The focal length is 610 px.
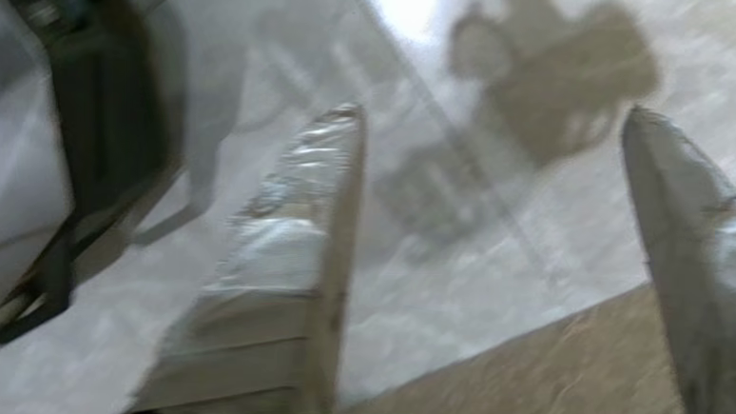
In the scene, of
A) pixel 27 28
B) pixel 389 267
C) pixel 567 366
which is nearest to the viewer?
pixel 27 28

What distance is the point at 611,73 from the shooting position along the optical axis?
1.993ft

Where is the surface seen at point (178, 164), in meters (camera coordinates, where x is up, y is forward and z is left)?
(0.057, 0.825, 0.242)

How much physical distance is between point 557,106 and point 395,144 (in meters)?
0.193

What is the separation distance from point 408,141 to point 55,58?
0.359 metres

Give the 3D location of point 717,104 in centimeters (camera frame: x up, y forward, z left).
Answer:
(10.5, 58.6, -36.0)

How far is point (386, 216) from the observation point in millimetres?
767

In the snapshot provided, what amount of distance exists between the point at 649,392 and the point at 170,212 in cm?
63.1

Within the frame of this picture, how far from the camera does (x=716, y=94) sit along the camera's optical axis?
1.913 feet

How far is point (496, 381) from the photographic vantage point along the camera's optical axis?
0.740 metres

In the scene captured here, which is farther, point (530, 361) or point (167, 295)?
point (167, 295)

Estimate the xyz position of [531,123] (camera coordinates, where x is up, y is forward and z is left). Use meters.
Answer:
(0.092, 0.657, -0.180)

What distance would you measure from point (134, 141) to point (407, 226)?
320 millimetres

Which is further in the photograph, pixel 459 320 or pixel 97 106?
pixel 459 320

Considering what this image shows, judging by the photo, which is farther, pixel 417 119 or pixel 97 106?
pixel 417 119

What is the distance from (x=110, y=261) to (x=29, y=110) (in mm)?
432

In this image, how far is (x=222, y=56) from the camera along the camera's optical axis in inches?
29.06

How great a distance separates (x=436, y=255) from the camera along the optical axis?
770 mm

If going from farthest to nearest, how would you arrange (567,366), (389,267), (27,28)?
(389,267) → (567,366) → (27,28)

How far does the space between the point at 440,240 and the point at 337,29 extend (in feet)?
0.921

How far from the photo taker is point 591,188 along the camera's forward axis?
0.670 metres

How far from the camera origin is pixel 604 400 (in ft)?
1.934

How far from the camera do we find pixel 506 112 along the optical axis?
0.660m
